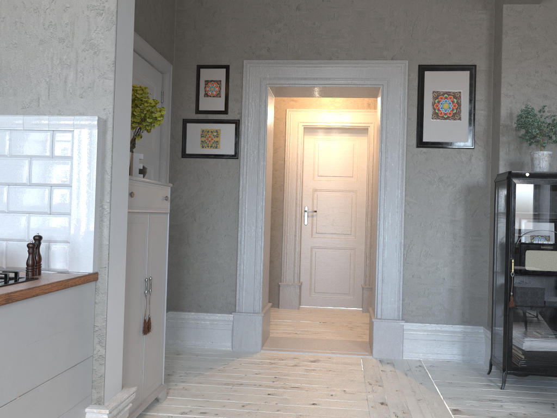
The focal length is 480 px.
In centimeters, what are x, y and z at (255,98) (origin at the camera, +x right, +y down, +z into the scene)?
(-37, -92, 401)

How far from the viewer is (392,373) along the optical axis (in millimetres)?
3480

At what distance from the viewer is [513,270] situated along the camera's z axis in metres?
3.20

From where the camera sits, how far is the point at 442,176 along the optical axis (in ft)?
12.7

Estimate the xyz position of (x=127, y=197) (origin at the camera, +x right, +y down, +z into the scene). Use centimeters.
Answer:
(-80, -5, 223)

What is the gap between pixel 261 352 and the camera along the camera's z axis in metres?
3.92

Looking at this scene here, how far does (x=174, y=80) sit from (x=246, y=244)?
59.7 inches

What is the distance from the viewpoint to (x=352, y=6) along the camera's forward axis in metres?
3.97

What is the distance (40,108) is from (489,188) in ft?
10.5

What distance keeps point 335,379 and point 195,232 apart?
166 cm

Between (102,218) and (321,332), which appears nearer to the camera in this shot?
(102,218)

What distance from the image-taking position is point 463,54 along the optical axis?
3.89m

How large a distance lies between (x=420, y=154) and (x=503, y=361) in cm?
166

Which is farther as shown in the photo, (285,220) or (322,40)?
(285,220)

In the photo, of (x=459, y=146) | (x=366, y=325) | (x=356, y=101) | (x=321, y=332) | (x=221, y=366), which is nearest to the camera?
(x=221, y=366)

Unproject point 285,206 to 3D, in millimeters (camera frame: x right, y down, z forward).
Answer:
(-162, -36, 5795)

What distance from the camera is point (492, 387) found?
128 inches

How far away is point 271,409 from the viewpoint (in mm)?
2775

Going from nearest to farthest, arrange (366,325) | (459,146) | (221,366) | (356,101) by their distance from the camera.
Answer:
(221,366), (459,146), (366,325), (356,101)

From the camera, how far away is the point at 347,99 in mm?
5760

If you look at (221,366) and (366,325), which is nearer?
(221,366)

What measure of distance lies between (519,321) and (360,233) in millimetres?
2812

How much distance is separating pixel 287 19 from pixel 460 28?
1.41 metres
